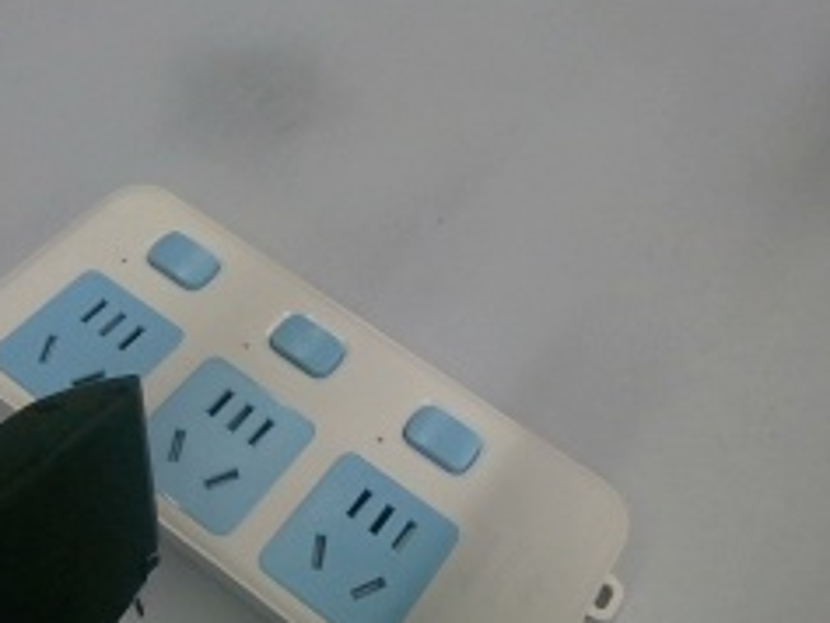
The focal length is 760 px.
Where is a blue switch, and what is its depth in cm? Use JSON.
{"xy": [439, 432], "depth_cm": 18.7}
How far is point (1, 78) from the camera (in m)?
0.26
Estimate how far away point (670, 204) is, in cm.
27.3
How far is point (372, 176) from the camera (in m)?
0.26
